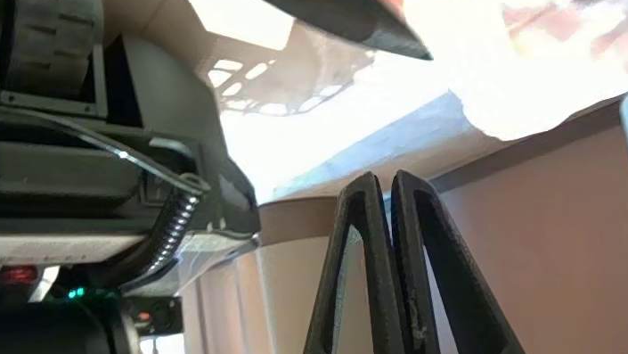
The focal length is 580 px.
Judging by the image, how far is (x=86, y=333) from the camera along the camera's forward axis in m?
0.475

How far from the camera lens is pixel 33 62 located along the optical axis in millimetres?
421

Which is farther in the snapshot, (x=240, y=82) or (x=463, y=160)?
(x=463, y=160)

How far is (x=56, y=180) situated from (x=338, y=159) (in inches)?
31.53

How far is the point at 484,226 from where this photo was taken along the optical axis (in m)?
1.176

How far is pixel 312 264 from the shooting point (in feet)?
4.689

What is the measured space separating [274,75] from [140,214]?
0.378 m

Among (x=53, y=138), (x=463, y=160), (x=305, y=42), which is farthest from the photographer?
(x=463, y=160)

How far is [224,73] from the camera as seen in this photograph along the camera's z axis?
2.410ft

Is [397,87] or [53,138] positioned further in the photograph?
[397,87]

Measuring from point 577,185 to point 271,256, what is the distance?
0.765m

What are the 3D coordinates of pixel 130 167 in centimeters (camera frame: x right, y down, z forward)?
(-12.8, -0.6, 41.3)

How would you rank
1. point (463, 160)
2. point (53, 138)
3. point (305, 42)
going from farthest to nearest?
point (463, 160) → point (305, 42) → point (53, 138)

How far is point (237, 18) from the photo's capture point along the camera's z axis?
2.018 feet

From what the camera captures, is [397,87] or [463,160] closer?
[397,87]

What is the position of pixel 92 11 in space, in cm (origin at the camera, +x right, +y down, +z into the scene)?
(-16.4, -12.2, 44.5)

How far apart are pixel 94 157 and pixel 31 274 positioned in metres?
0.147

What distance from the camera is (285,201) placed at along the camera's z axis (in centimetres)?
146.9

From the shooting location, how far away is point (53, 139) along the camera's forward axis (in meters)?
0.397

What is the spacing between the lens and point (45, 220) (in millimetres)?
377

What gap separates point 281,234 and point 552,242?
2.188ft

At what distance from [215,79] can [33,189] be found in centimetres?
40.2

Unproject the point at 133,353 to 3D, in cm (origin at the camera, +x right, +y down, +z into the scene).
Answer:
(-15.2, 15.0, 48.6)
